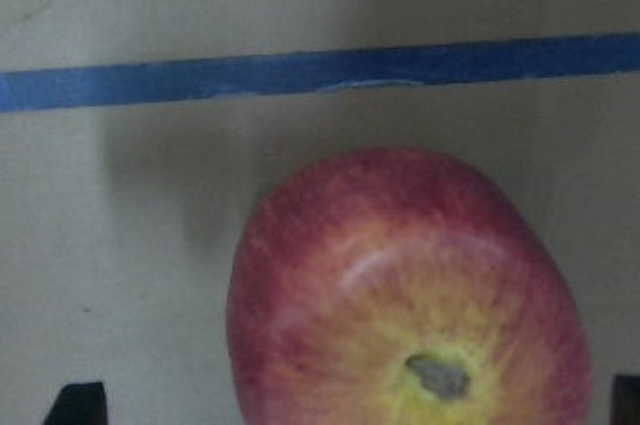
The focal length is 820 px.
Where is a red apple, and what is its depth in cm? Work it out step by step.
Position in the image: (405, 337)
Opposite edges: (227, 336), (584, 336)
Apparent size = 584 − 227 = 357 px
Real size ≈ 7.1 cm
Depth = focal length × real size / apparent size = 820 × 7.1 / 357 = 16.3 cm
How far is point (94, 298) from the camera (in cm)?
20.6
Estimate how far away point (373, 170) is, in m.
0.177
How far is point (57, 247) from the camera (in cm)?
20.3
